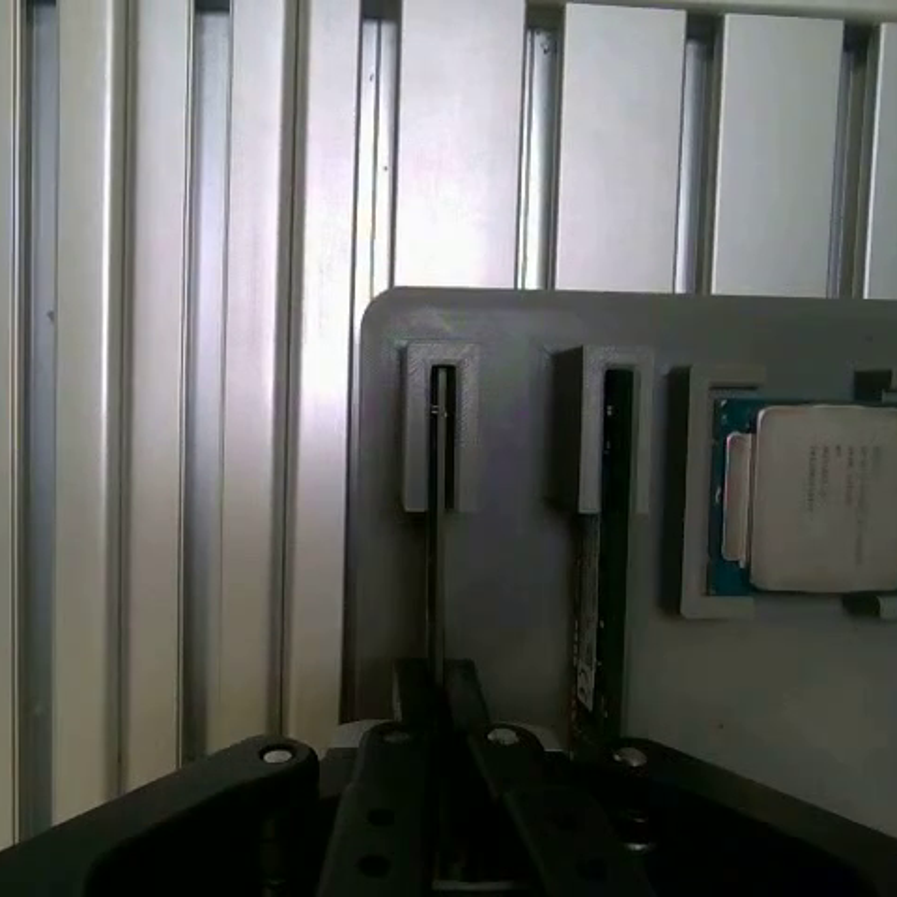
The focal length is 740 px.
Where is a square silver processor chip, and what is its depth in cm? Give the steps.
Location: (834, 466)
Endpoints: (827, 593), (837, 407)
Apparent size = √((837 − 827)² + (593 − 407)²) = 186 px
Real size ≈ 4.2 cm
Distance from the camera = focal length × real size ÷ apparent size = 740 × 4.2 ÷ 186 = 16.7 cm
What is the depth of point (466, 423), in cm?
15.1
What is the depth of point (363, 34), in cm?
17.9
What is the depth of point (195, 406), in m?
0.180
